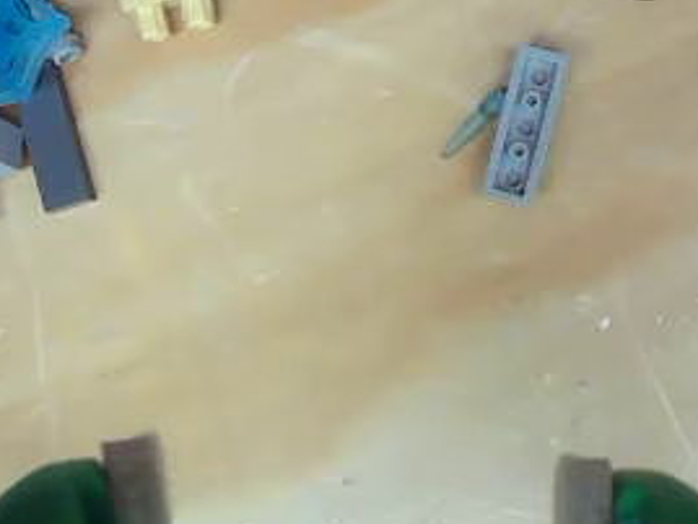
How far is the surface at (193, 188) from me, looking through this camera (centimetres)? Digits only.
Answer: 20
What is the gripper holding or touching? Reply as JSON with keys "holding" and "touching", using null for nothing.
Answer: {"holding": null, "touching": null}
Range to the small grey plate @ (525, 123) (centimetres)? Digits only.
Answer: 18
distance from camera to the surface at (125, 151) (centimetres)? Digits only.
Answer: 20
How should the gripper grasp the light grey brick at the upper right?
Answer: Pinch it across its long sides.
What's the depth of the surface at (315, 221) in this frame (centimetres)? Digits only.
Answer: 19
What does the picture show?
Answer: An open gripper with green and grey fingers is above a worn, tan surface with a few small plastic building pieces near the top.
